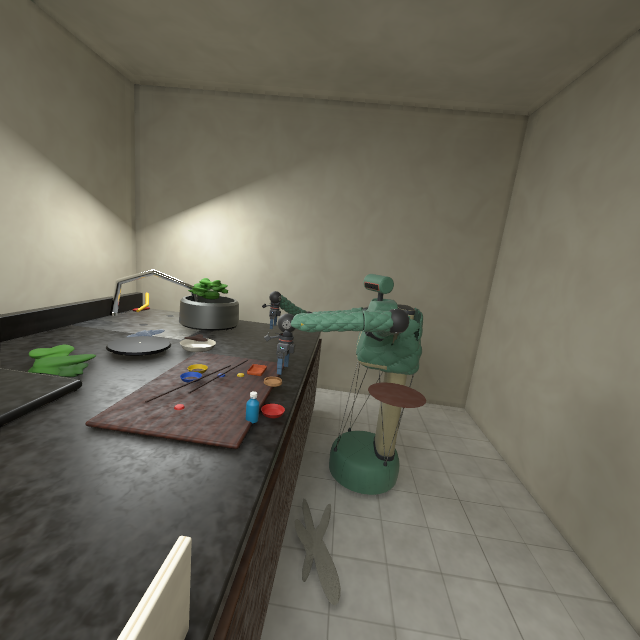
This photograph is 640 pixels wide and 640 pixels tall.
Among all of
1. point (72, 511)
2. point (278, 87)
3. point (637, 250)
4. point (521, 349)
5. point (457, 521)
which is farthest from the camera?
point (278, 87)

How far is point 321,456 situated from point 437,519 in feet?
3.095

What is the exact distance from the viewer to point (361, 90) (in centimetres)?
304.5

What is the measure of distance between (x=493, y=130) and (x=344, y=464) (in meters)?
3.496

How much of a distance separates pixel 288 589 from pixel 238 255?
3088 mm

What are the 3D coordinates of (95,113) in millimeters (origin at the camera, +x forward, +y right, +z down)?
(2987, -2121, -1951)

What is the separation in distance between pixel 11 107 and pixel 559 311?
14.021ft

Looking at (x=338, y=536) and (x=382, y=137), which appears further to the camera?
(x=382, y=137)

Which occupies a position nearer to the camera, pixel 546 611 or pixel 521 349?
pixel 546 611

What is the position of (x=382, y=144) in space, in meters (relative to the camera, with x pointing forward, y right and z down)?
(3.332, 0.659, -1.850)

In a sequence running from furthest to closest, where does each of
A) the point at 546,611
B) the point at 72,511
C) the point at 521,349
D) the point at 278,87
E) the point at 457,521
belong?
the point at 278,87, the point at 521,349, the point at 457,521, the point at 546,611, the point at 72,511

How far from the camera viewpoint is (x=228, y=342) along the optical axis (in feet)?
8.251

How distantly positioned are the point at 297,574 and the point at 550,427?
199.4 centimetres

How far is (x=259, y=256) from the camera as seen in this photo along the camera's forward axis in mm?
3675

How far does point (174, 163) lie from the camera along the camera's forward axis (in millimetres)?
3556

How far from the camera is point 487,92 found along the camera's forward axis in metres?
2.841

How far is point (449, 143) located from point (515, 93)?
2.095ft

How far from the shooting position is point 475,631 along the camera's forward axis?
146.5 centimetres

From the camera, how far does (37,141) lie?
2.486 m

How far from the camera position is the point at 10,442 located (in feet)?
3.651

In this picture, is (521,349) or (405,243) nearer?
(521,349)

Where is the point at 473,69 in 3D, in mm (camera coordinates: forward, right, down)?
(2539, 1233, -2012)

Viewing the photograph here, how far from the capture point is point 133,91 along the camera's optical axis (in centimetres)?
343.3
